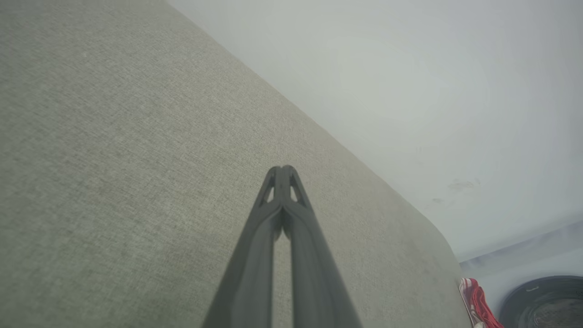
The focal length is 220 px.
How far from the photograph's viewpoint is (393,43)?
53.8 centimetres

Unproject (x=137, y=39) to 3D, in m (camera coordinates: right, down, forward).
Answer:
(-0.178, -0.135, 0.255)

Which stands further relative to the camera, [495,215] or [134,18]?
[495,215]

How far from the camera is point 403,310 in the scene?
275 millimetres

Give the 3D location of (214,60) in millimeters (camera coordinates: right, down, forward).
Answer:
(-117, -147, 345)

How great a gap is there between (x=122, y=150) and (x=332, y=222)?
23.1 cm

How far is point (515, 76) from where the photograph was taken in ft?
1.81

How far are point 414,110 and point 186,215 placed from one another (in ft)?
2.15

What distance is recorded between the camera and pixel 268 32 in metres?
0.55

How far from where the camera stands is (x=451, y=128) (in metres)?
0.65

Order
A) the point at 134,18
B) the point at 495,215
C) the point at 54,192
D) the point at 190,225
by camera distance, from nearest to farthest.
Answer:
the point at 54,192
the point at 190,225
the point at 134,18
the point at 495,215

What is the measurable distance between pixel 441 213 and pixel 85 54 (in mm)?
1077

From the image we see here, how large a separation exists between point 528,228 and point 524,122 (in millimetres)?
535

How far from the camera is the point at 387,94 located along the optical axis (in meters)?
0.61

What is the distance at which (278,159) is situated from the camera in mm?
289

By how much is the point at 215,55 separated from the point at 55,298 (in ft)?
1.13

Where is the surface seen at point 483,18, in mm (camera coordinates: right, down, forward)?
(443, -314, 489)

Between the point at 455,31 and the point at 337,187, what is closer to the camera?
the point at 337,187

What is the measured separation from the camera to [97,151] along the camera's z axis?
0.514 ft

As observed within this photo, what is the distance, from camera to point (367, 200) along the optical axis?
381 millimetres

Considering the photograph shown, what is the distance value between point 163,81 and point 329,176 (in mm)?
252

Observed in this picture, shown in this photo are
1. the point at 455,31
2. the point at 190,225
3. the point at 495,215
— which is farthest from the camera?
the point at 495,215
